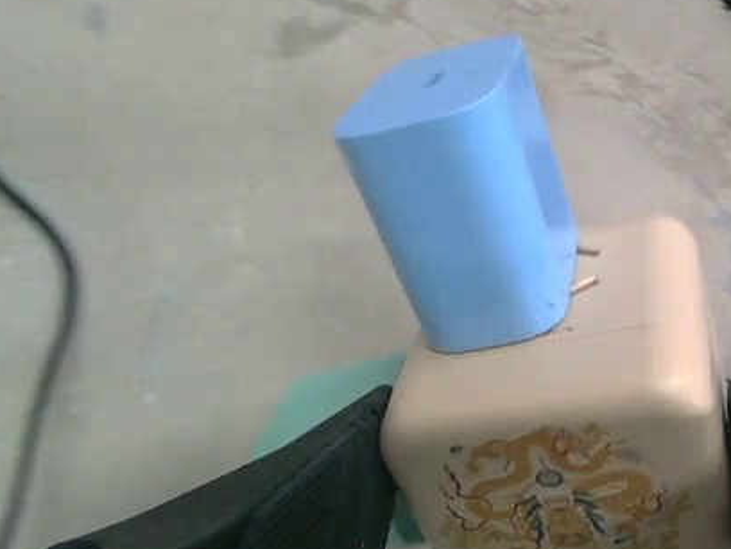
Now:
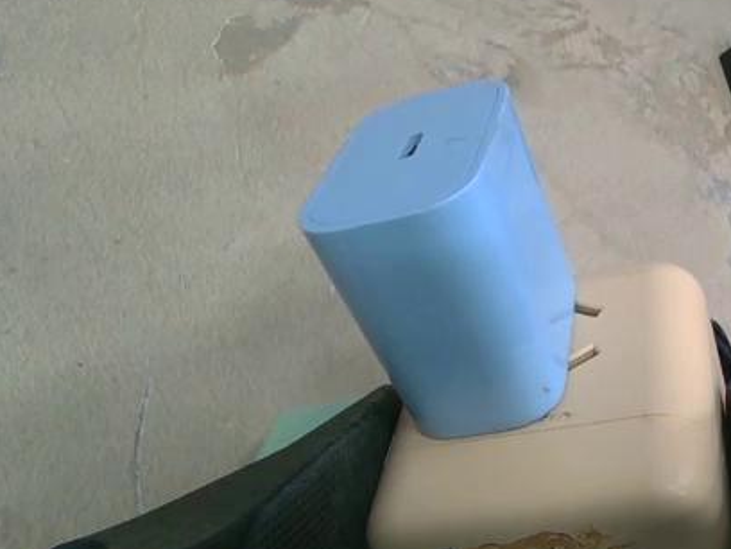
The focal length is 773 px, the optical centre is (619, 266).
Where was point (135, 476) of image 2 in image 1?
[149, 344]
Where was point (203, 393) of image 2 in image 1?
[215, 294]
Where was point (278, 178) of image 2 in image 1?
[306, 142]
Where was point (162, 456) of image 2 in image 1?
[173, 334]
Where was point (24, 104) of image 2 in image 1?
[117, 58]
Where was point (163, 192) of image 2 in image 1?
[211, 138]
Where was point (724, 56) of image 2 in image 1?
out of view
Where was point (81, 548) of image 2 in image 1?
on the gripper
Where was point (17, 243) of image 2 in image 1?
[93, 155]
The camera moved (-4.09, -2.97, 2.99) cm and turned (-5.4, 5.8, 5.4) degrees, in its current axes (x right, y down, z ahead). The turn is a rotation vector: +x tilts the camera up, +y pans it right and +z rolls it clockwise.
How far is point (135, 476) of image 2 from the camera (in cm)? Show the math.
In image 1: (149, 344)
Lens distortion: small
Corrected for the turn = (149, 344) rotated by (5.4, -5.8, -5.4) degrees = (46, 324)
Shift in y = 324 − 476 = -152 px
Pixels from centre = 324 − 266 = 58 px
Depth = (focal length × move down − pixels from centre × move ahead) / shift = (773 × (-2.97) − 58 × 2.99) / (-152) = (-2295.81 − 173.42) / (-152) = -2469.23 / (-152) = 16.2 cm
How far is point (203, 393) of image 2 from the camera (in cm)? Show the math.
In image 1: (215, 294)
Lens distortion: small
Corrected for the turn = (215, 294) rotated by (5.4, -5.8, -5.4) degrees = (111, 265)
Shift in y = 265 − 393 = -128 px
Pixels from centre = 265 − 266 = -1 px
Depth = (focal length × move down − pixels from centre × move ahead) / shift = (773 × (-2.97) − (-1) × 2.99) / (-128) = (-2295.81 − (-2.99)) / (-128) = -2292.82 / (-128) = 17.9 cm
